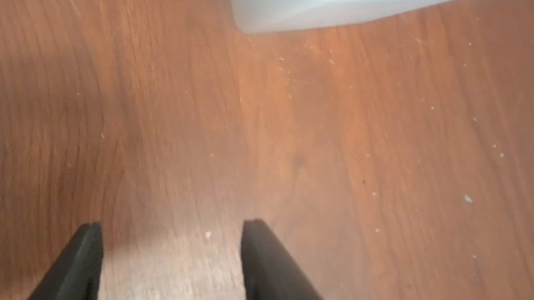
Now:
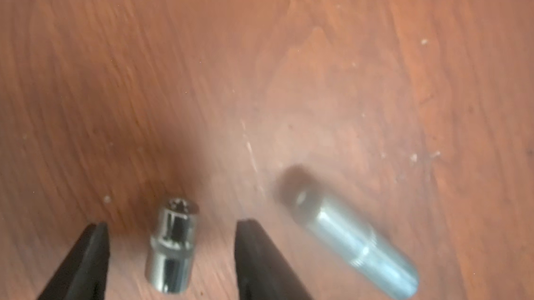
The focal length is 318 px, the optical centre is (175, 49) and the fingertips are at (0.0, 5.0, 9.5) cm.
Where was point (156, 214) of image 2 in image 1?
out of view
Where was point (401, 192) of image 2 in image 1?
out of view
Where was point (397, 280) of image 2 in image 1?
out of view
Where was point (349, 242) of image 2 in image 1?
out of view
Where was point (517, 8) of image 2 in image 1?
[430, 211]
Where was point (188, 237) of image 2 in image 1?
out of view
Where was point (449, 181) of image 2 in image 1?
out of view
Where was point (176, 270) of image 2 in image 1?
out of view
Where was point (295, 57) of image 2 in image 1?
[297, 234]
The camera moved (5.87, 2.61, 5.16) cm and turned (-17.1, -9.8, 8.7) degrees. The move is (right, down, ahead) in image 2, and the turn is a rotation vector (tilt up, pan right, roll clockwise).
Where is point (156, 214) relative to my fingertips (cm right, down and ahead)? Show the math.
Match in image 1: out of view, so can't triangulate
Estimated depth: about 12.3 cm
Right of the camera: about -0.7 cm
Down from the camera: about 6.0 cm
From the fingertips = (right, down, depth) - fingertips = (-0.7, 6.0, 12.3) - (0.0, 5.0, 9.5) = (-0.7, 1.0, 2.8) cm
Would the fingertips close on that exact spot? no
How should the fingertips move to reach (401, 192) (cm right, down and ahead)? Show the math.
Match in image 1: out of view, so can't triangulate
Estimated depth: about 13.3 cm
Right of the camera: about 9.5 cm
Down from the camera: about 5.6 cm
From the fingertips = (right, down, depth) - fingertips = (9.5, 5.6, 13.3) - (0.0, 5.0, 9.5) = (9.5, 0.6, 3.8) cm
Would the fingertips close on that exact spot? no
